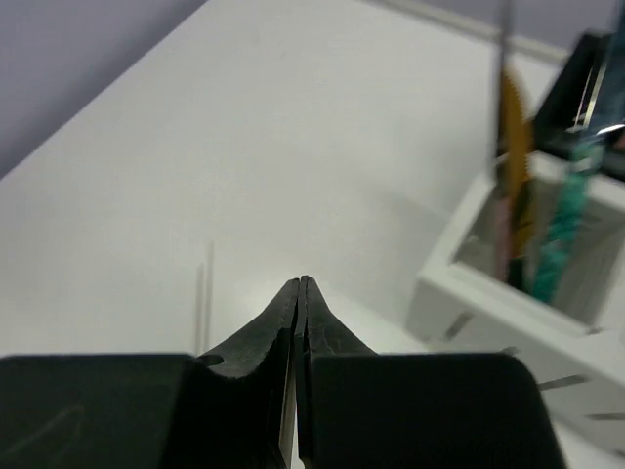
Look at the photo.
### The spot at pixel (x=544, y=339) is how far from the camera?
19.0 cm

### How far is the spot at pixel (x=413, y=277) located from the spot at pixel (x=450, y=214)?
7.3 cm

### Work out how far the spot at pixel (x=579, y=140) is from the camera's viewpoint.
21.0 cm

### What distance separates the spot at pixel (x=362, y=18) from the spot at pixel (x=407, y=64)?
10.6 cm

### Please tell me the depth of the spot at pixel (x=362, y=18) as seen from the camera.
50.0 cm

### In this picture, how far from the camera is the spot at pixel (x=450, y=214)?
36.3 cm

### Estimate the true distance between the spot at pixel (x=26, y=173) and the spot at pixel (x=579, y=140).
56.7 cm

